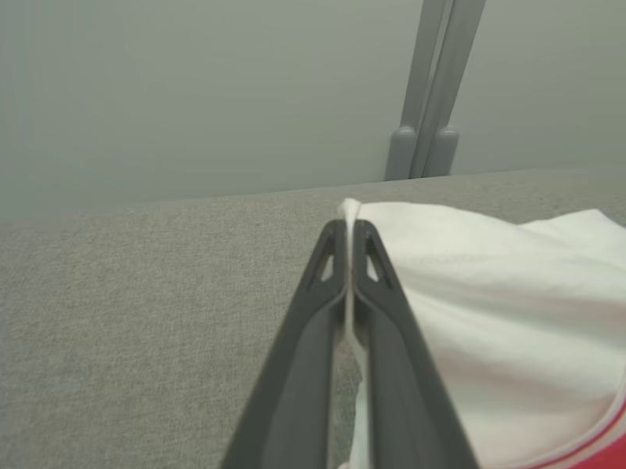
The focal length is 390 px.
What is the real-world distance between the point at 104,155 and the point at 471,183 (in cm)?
48.8

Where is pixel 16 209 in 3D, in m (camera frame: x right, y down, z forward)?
(-0.439, -0.037, 0.581)

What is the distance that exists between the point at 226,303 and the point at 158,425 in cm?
6.4

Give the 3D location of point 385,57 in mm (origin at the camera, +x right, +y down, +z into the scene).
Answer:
(97, -238, 492)

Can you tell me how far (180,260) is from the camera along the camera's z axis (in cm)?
23.4

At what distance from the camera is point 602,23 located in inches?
18.85

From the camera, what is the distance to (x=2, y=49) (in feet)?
1.391

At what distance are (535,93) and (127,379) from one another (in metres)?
0.632

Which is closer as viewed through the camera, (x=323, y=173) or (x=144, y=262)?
(x=144, y=262)

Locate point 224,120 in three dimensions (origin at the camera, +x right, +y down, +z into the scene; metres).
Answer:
(-0.122, -0.159, 0.529)

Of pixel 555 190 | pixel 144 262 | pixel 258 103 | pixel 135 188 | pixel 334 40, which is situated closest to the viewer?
pixel 144 262

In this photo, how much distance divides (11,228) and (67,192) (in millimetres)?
358

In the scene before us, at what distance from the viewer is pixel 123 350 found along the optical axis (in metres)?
0.193

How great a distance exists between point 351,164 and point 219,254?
420mm

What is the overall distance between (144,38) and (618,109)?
2.392ft

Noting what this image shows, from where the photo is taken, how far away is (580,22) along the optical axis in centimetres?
47.5

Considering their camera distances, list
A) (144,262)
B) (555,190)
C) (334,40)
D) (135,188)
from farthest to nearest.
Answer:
1. (135,188)
2. (334,40)
3. (555,190)
4. (144,262)

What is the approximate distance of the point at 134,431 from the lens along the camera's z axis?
168 millimetres

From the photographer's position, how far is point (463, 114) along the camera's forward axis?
1.856 ft

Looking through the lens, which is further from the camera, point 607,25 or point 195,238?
point 607,25

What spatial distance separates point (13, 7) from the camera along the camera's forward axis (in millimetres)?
395

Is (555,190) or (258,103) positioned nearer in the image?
(555,190)

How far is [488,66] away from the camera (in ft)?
1.674
